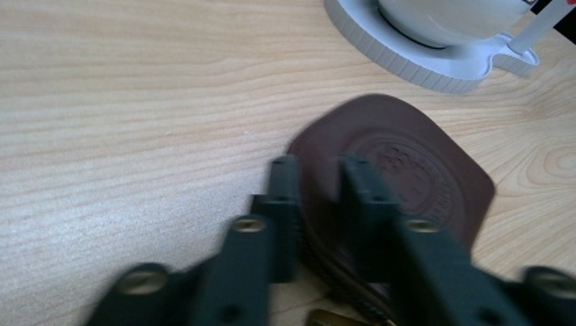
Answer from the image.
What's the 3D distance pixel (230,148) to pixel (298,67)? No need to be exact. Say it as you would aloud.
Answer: Eighty-six millimetres
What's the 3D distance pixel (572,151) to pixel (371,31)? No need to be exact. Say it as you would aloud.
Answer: Two hundred eight millimetres
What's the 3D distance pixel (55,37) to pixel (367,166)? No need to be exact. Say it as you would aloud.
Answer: One hundred sixty millimetres
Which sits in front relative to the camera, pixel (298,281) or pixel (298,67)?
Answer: Pixel (298,281)
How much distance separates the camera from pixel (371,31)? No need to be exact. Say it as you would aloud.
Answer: Two hundred twenty-eight millimetres
